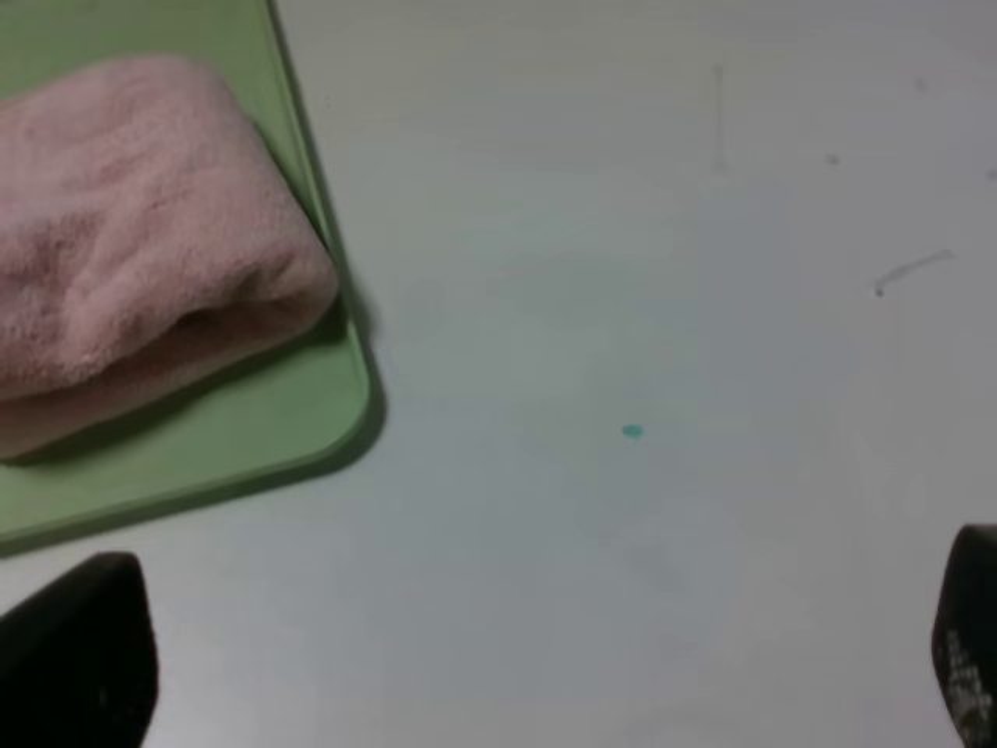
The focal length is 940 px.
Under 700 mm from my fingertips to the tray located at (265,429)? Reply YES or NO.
YES

